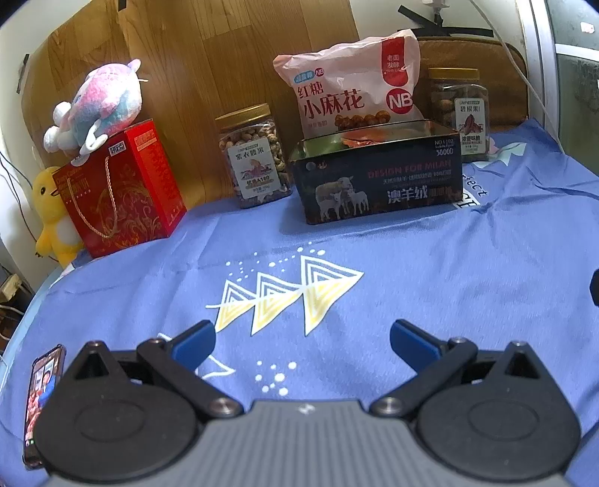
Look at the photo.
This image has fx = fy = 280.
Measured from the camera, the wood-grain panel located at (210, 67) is 14.5 inches away.
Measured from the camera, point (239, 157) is 15.0 inches away.
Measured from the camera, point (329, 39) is 14.0 inches away.
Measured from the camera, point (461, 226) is 9.7 inches away.
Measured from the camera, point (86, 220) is 14.0 inches away.
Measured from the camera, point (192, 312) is 9.4 inches away.
